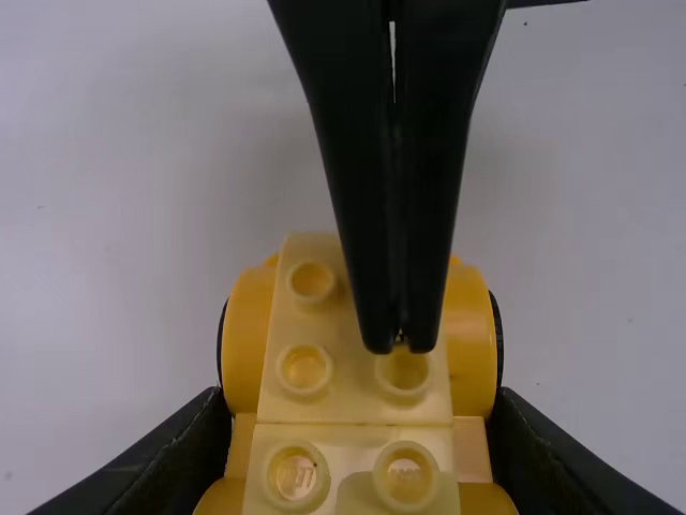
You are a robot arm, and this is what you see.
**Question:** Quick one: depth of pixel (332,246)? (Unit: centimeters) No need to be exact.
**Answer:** 8 centimeters.

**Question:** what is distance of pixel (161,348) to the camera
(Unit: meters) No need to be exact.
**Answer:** 0.12 meters.

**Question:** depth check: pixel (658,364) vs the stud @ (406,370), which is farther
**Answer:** Pixel (658,364).

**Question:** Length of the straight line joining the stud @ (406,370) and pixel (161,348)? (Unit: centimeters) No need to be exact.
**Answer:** 8 centimeters.

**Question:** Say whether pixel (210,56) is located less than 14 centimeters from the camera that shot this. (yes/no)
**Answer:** No.

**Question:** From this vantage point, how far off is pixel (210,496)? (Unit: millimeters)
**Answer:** 63 millimeters.

